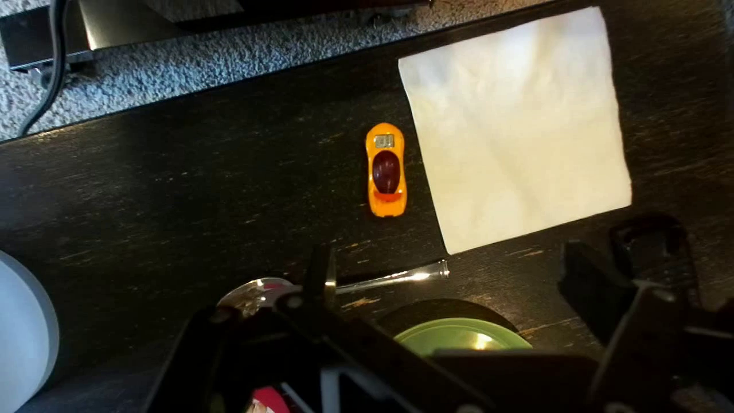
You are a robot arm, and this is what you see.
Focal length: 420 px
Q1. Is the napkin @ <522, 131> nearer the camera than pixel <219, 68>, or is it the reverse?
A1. napkin @ <522, 131>

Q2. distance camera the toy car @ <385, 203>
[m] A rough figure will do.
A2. 0.33

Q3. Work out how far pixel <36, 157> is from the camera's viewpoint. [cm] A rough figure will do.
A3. 34

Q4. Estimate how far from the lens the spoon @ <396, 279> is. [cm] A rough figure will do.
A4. 36

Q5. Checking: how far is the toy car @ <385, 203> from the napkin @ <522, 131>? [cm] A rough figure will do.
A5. 13

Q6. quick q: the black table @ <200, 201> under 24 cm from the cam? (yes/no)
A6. No

